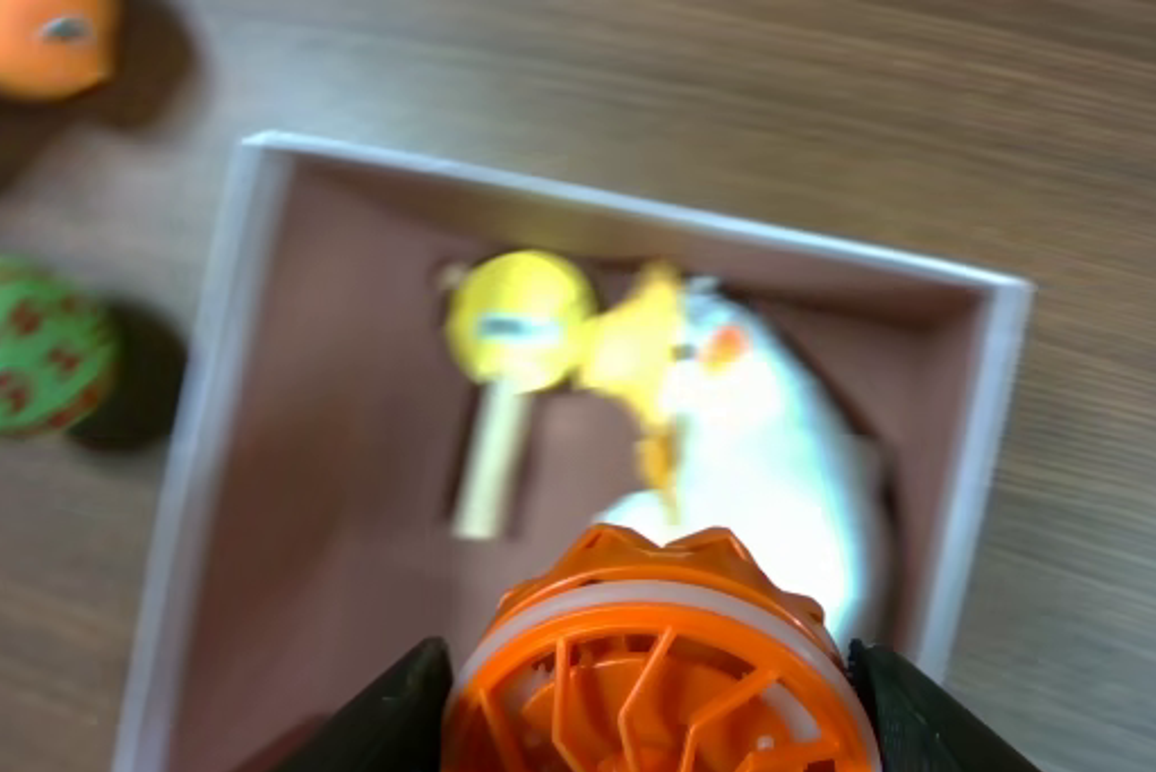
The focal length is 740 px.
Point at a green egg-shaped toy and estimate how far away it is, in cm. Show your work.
Location: (35, 349)
Edge pixels: (35, 266), (35, 433)
Span in the image = 433 - 266 = 167 px
Actual span ≈ 5.7 cm
Distance from the camera = focal length × actual span / span in the image = 740 × 5.7 / 167 = 25.3 cm
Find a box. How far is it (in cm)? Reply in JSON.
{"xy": [311, 569], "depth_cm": 25.6}
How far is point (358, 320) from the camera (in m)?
0.249
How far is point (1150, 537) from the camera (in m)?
0.245
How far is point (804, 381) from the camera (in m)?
0.223
